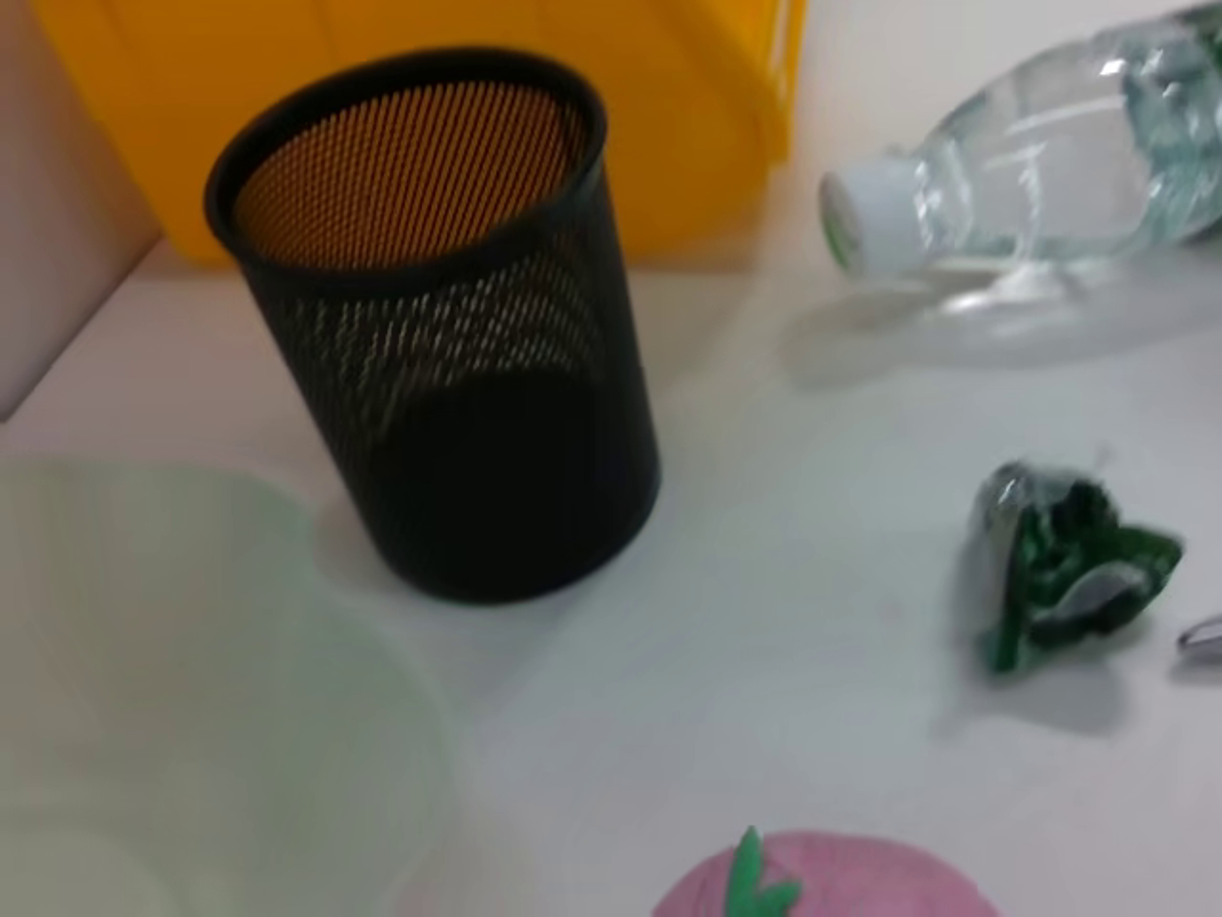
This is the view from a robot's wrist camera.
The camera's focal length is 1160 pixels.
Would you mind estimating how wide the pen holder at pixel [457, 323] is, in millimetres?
77 millimetres
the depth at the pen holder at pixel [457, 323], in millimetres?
225 millimetres
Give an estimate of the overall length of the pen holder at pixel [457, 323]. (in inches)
5.0 inches
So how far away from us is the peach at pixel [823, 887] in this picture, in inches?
8.8 inches
